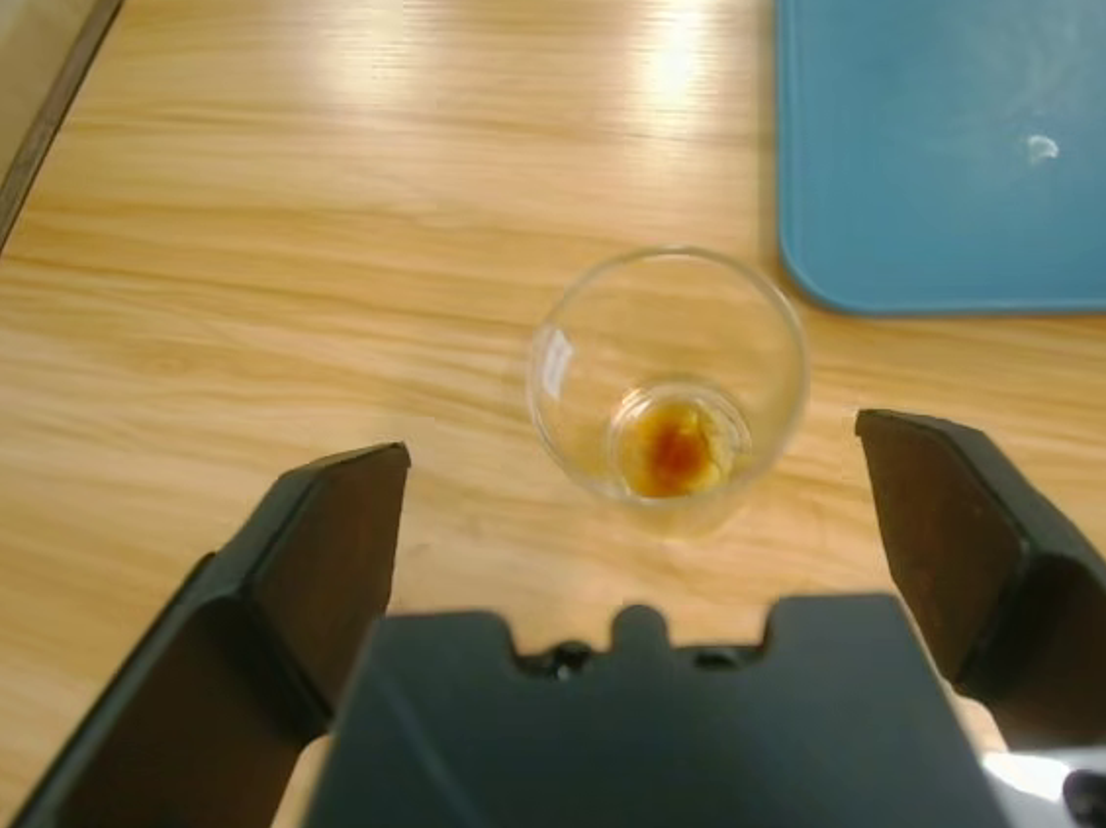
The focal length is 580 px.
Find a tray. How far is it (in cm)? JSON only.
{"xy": [993, 145], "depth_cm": 23.8}
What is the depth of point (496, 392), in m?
0.249
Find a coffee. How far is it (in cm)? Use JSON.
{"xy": [674, 441], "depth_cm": 23.2}
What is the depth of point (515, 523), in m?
0.235
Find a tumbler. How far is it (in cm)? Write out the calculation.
Location: (670, 390)
Edges: (609, 495), (727, 259)
Apparent span = √((727 - 609)² + (495 - 259)²) = 264 px
True span ≈ 11.0 cm
Distance = focal length · true span / apparent span = 580 · 11.0 / 264 = 24.2 cm
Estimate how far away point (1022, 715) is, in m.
0.075
